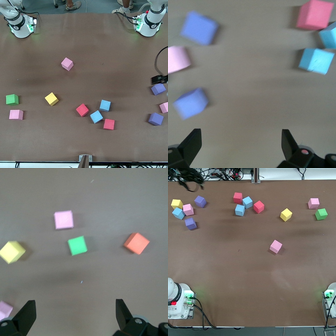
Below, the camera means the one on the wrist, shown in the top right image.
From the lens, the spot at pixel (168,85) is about 42.0 cm away.
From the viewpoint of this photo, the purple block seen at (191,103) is 38.0 cm away.
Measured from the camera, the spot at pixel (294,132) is 51.6 cm away.
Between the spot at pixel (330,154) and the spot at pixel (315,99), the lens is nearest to the spot at pixel (330,154).
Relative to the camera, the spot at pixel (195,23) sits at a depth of 32.9 cm.
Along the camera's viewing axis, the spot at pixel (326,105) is 49.9 cm out.
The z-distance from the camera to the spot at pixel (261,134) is 50.3 cm.
